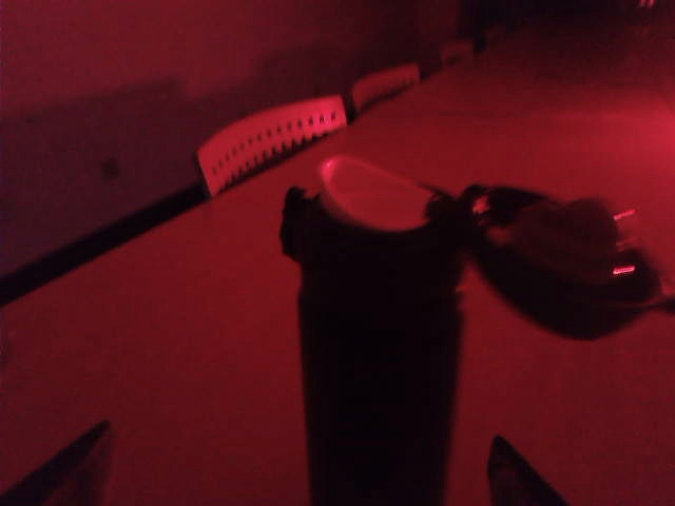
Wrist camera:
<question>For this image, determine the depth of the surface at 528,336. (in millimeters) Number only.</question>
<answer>424</answer>
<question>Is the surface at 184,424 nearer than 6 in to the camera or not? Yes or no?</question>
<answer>no</answer>
